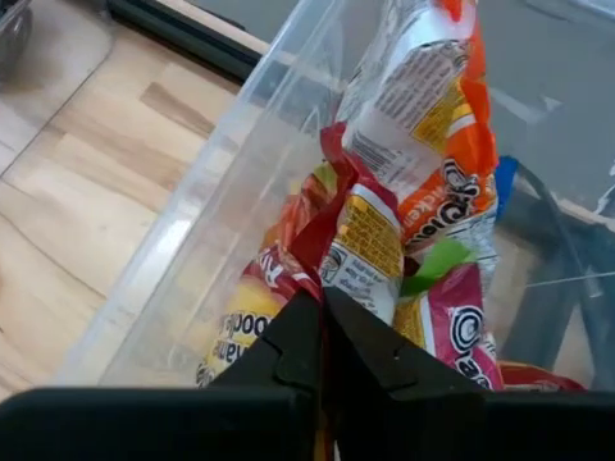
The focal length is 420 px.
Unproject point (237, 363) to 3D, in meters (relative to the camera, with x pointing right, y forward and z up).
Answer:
(-0.011, 0.065, -0.021)

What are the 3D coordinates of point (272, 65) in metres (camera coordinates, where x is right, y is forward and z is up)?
(-0.012, 0.135, 0.054)

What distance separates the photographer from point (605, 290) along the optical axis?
0.881 ft

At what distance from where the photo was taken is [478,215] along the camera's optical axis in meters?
0.125

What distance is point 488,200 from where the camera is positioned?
0.407 feet

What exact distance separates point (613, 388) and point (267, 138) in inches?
9.65

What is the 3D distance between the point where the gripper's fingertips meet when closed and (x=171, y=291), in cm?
4.1

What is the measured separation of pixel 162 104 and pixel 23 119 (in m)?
0.097

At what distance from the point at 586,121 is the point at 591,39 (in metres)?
0.044

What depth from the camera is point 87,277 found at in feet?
0.825

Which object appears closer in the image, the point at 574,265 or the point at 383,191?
the point at 383,191

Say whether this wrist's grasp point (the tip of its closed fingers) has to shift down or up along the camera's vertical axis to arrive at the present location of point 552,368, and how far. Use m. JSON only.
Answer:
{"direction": "down", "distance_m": 0.062}

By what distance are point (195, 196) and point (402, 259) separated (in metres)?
0.063

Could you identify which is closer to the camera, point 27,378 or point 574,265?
point 27,378

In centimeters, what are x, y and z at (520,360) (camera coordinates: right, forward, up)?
(12.8, 25.7, -7.8)

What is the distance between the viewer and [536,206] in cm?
28.0

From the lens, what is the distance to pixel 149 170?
277 mm

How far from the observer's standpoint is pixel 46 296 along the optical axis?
0.804ft

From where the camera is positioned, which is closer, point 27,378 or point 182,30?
point 27,378

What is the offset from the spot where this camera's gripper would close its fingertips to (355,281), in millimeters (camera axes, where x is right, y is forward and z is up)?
(9, 4, 5)

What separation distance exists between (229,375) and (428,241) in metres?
0.085

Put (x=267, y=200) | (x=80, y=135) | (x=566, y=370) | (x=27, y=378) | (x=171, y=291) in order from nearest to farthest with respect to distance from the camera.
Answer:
(x=171, y=291)
(x=267, y=200)
(x=27, y=378)
(x=566, y=370)
(x=80, y=135)

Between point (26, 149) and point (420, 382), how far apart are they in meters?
0.308

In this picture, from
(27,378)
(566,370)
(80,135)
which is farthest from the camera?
(80,135)

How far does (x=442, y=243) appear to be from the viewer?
0.128m

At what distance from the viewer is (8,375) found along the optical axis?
22.9 centimetres

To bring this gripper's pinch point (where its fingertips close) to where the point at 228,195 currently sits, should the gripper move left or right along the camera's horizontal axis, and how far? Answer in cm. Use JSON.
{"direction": "left", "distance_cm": 2.8}
